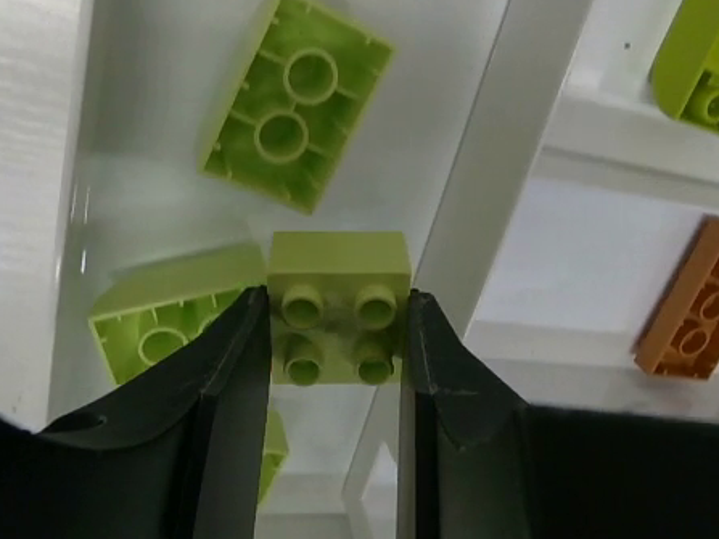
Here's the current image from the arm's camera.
**what is distance of the point at (x=449, y=176) to the camera**
7.6in

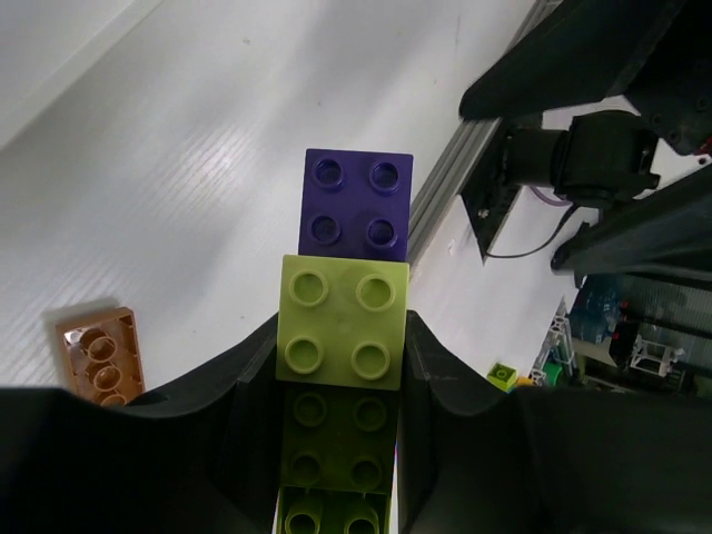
**what is distance of the point at (x=201, y=260) to the camera**
9.7in

